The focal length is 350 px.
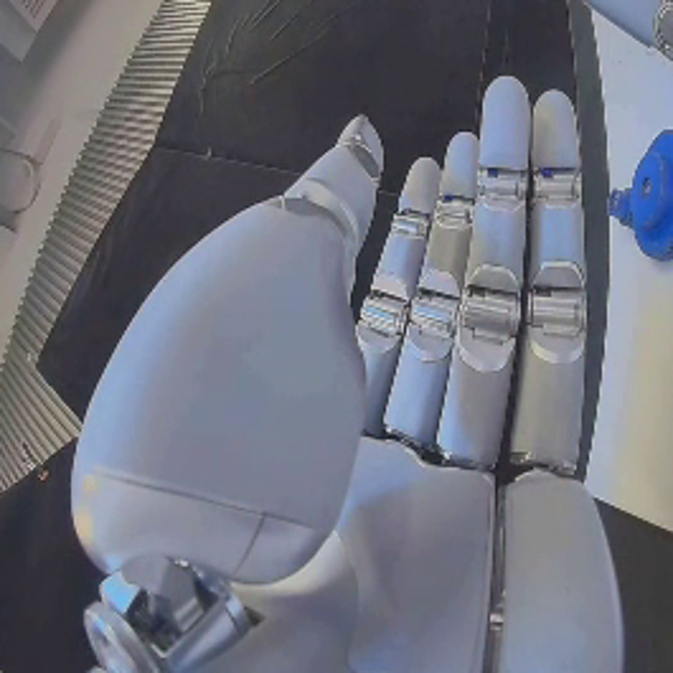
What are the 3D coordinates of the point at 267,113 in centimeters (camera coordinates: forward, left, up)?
(89.6, 20.0, 51.9)

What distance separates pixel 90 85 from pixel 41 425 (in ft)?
4.55

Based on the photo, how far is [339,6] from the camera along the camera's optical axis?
87.3 cm

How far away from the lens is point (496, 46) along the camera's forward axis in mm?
743

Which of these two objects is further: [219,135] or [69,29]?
[69,29]

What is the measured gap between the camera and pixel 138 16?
4.292 ft

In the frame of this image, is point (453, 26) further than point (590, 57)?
Yes

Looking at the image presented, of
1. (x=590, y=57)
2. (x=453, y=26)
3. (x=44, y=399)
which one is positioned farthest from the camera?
(x=44, y=399)

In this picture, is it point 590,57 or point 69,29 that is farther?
point 69,29

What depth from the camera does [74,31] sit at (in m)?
1.31

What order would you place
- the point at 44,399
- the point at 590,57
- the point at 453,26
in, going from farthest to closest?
1. the point at 44,399
2. the point at 453,26
3. the point at 590,57

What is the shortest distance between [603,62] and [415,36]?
751mm

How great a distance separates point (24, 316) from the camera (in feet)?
3.97

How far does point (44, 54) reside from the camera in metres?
1.29

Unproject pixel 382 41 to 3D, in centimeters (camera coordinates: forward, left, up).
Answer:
(82.3, -14.3, 66.6)

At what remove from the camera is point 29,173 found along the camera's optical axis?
4.330 feet

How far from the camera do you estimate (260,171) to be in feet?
2.89

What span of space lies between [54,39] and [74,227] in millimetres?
1182

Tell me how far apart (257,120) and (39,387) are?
122.5 cm

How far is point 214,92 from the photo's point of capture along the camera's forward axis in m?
0.97

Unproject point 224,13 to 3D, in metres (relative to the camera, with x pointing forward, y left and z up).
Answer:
(1.009, 0.427, 0.967)

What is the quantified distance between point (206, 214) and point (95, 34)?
4.932 ft

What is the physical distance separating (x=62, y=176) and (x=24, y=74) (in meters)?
0.76
